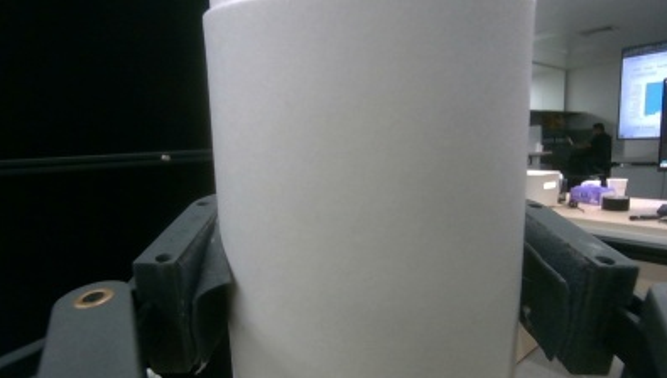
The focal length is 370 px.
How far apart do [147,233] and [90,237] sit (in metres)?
0.148

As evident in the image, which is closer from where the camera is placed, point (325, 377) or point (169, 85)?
point (325, 377)

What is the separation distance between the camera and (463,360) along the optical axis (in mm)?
67

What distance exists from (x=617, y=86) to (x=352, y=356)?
4593mm

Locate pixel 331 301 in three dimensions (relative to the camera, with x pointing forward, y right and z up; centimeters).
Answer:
(6.1, 0.0, -1.9)

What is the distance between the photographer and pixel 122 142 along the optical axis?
1041 millimetres

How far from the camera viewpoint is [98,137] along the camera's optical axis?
1.004m

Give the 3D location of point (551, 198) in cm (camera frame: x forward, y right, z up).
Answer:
(144.3, 85.3, -3.6)

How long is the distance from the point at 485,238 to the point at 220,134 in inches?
2.00

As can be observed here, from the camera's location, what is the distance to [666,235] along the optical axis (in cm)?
102.1

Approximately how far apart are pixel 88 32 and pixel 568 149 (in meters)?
4.116

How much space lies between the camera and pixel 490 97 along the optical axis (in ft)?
0.190

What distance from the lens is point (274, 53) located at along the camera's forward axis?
0.181ft

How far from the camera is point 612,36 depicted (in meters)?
3.626

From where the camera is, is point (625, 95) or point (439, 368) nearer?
point (439, 368)

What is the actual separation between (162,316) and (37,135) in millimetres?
1134

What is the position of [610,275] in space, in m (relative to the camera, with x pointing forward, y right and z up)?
(0.066, 0.050, -0.016)

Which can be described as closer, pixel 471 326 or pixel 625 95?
pixel 471 326

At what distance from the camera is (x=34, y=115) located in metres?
0.915

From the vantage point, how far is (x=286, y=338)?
0.066 m

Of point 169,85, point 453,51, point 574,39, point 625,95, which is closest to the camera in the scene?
point 453,51

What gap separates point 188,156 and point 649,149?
387.9cm

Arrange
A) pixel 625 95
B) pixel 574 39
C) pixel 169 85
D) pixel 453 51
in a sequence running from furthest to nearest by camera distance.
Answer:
1. pixel 574 39
2. pixel 625 95
3. pixel 169 85
4. pixel 453 51
